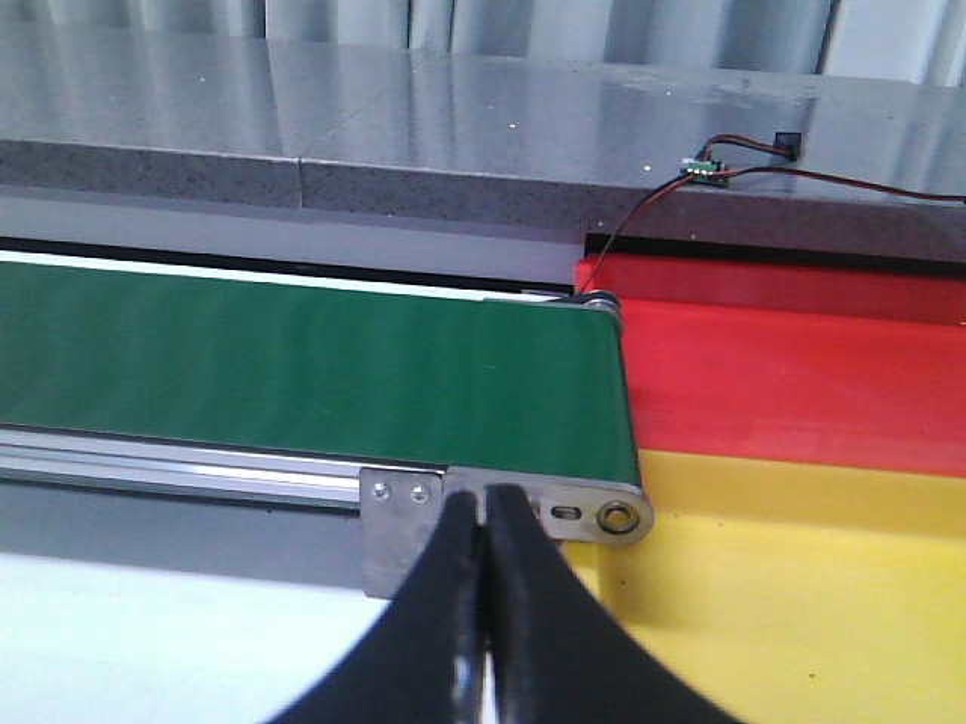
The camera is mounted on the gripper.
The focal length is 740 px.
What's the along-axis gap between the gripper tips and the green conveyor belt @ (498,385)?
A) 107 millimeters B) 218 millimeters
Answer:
B
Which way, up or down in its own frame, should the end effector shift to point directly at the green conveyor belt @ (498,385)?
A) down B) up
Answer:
A
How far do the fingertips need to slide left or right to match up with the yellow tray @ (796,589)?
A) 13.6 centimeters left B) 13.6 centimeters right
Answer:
B
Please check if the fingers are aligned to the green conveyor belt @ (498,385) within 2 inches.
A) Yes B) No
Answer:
B
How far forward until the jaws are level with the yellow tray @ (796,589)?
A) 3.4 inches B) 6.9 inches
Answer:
B
